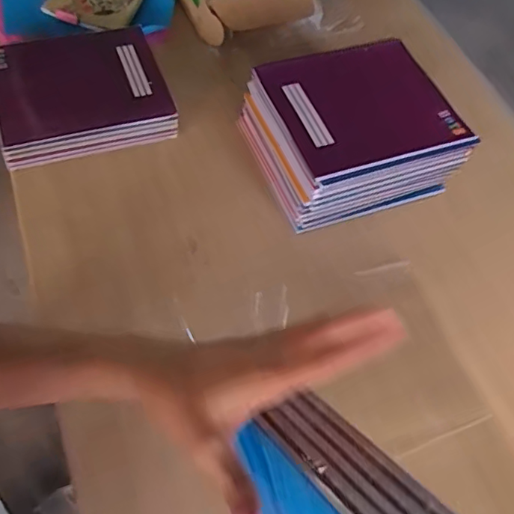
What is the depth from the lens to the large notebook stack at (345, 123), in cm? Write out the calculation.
Edge pixels: (255, 157), (448, 102)
Actual span across the view ≈ 29.0 cm
Span in pixels = √((448 - 255)² + (157 - 102)²) = 201 px
Focal length ≈ 540 px
Depth = focal length · actual span / span in pixels = 540 · 29.0 / 201 = 77.9 cm
